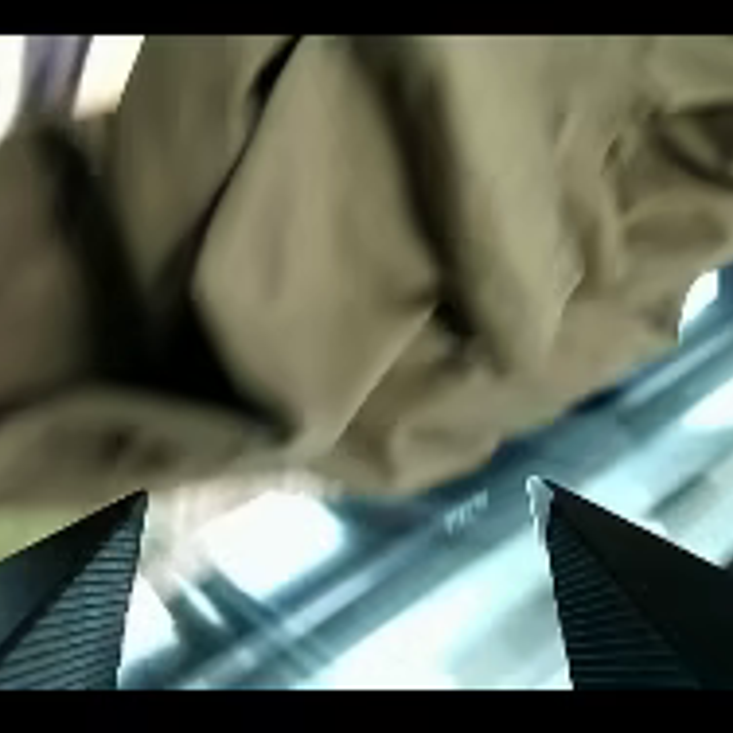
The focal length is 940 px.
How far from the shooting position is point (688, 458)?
0.552m

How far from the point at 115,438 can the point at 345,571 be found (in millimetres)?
146

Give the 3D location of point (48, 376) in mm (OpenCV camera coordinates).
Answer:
(-96, 3, 281)

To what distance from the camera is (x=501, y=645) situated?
18.84 inches

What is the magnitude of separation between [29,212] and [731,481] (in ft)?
1.583

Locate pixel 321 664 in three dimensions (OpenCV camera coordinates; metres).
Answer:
(-0.019, 0.128, 0.399)

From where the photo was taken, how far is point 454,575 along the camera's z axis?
1.441ft

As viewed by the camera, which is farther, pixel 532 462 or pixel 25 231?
pixel 532 462

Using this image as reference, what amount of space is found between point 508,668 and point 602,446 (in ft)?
0.416

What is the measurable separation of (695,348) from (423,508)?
0.215m

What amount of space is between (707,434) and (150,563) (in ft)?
1.179

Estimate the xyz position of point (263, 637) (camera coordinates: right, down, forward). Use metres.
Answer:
(-0.043, 0.113, 0.387)

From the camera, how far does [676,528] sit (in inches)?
22.40

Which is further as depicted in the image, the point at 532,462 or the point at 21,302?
the point at 532,462

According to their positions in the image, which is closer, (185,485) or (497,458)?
(185,485)

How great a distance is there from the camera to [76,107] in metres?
0.259

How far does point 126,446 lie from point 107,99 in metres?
0.111

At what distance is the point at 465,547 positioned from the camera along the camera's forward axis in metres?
0.446

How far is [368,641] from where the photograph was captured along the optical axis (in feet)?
1.350

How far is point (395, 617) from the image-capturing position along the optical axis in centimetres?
42.0

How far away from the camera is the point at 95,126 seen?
0.868 ft
